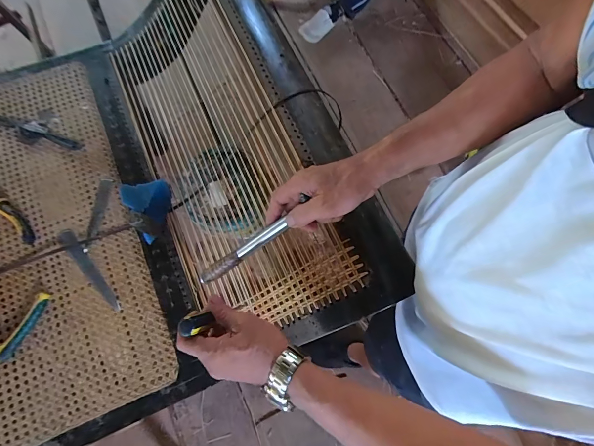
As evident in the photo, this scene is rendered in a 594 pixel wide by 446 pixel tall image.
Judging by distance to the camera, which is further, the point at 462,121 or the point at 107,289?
the point at 107,289

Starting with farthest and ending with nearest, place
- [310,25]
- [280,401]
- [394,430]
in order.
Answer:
1. [310,25]
2. [280,401]
3. [394,430]

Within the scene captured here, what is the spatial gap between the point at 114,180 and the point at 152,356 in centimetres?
33.4

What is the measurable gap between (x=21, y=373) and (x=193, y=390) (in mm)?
273

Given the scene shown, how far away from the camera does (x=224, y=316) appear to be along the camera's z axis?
0.388 metres

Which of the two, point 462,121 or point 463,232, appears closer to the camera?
point 463,232

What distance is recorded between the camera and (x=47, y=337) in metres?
0.511

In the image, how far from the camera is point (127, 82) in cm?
71.9

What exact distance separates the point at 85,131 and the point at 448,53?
1.545m

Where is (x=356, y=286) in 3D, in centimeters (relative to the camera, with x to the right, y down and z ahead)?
(8.0, 8.5, 42.0)

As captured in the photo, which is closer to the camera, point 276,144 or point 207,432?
point 276,144

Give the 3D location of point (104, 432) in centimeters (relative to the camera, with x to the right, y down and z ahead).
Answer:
(-29.2, 31.7, 47.1)

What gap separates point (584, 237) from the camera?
200mm

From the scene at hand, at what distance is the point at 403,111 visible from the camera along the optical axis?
1490 mm

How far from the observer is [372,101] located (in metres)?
1.511

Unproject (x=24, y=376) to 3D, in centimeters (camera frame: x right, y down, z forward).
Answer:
(-43.1, 24.3, 49.4)

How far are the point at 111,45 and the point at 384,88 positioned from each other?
1.205 metres

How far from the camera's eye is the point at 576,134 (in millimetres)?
218

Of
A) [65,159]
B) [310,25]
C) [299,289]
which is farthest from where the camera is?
[310,25]

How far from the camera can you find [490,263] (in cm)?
26.6

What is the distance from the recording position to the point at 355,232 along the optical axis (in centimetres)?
43.7

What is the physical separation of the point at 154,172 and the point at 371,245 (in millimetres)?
452

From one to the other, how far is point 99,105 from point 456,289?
74.7 cm
